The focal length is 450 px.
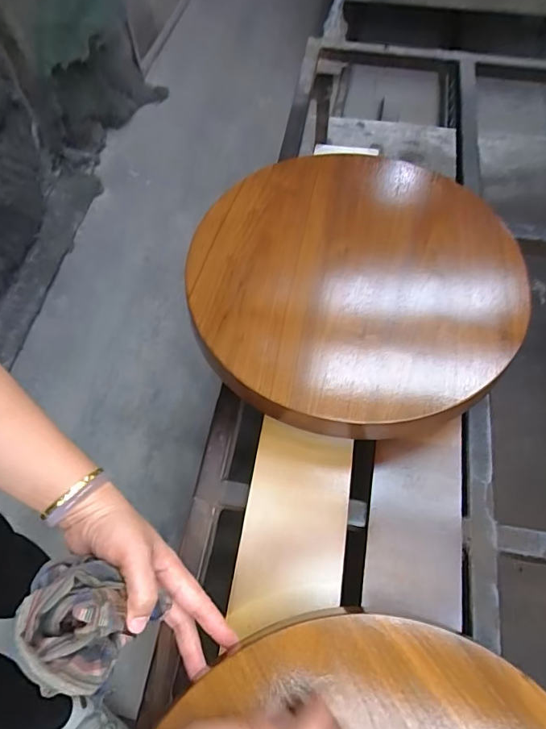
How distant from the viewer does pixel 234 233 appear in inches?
22.72

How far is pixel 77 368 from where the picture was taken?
1.401 m

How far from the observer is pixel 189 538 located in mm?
509

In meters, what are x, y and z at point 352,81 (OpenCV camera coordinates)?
(0.315, -1.118, 1.804)

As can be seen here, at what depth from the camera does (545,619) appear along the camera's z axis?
24.63 inches

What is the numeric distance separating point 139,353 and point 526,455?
3.562 feet

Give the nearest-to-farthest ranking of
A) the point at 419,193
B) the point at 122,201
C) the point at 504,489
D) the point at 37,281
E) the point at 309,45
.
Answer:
1. the point at 419,193
2. the point at 504,489
3. the point at 309,45
4. the point at 37,281
5. the point at 122,201

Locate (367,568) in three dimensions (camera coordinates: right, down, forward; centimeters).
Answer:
(10.2, 22.0, 47.3)

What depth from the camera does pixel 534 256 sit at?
70.9 centimetres

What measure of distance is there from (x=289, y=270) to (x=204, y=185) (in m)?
1.403

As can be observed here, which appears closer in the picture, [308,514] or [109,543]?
[109,543]

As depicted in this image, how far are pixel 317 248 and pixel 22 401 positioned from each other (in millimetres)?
369

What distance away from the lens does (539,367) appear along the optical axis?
0.836 m

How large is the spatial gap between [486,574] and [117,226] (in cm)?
163.6

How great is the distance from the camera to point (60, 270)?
60.30 inches

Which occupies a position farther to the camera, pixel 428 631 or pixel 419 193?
pixel 419 193

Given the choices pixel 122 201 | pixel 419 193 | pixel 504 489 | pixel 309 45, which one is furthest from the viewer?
pixel 122 201

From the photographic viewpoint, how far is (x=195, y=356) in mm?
1363

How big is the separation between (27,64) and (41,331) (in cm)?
76.6

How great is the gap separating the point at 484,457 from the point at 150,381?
3.412 ft

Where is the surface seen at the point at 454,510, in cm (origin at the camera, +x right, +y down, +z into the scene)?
(20.1, 16.2, 48.4)

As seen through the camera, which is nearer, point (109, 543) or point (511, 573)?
point (109, 543)

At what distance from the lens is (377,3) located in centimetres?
157.6
